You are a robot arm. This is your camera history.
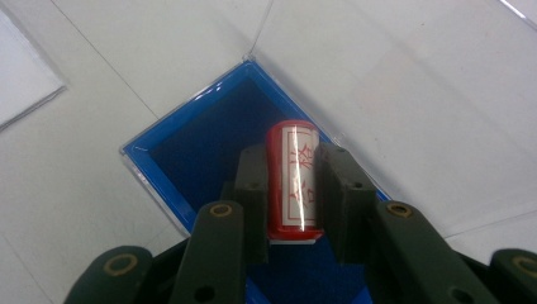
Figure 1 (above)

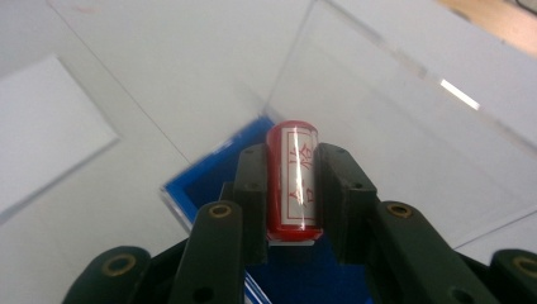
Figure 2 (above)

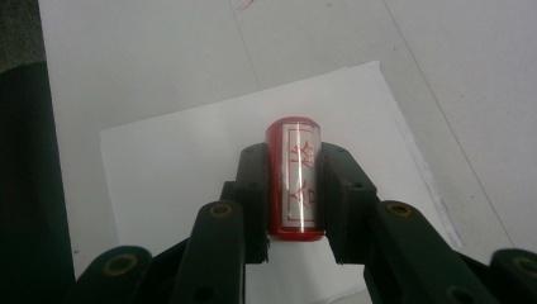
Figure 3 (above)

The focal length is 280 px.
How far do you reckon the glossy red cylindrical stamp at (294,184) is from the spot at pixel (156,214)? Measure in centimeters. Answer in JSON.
{"answer_cm": 7.6}
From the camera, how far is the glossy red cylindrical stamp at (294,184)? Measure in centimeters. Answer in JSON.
{"answer_cm": 9.0}
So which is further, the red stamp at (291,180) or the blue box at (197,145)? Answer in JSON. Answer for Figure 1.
{"answer": "blue box"}
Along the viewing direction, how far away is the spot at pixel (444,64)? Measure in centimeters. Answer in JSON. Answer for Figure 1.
{"answer_cm": 18.5}
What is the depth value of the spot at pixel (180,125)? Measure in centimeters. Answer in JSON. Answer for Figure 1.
{"answer_cm": 13.9}
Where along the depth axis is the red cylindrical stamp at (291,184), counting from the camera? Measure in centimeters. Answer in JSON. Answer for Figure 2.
{"answer_cm": 9.0}
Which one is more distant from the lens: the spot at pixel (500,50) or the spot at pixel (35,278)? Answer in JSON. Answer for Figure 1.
{"answer": "spot at pixel (500,50)"}
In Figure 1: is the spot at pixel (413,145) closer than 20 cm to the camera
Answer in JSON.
{"answer": true}
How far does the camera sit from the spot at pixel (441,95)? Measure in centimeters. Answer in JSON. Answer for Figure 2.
{"answer_cm": 23.2}
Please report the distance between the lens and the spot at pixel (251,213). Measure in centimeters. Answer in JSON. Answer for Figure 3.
{"answer_cm": 7.6}
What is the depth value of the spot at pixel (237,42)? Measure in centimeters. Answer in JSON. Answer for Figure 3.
{"answer_cm": 15.8}
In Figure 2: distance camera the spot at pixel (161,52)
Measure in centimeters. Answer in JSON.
{"answer_cm": 23.8}
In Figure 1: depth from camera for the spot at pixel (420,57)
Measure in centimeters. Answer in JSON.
{"answer_cm": 18.5}
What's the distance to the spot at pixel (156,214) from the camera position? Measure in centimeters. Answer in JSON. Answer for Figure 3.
{"answer_cm": 13.0}
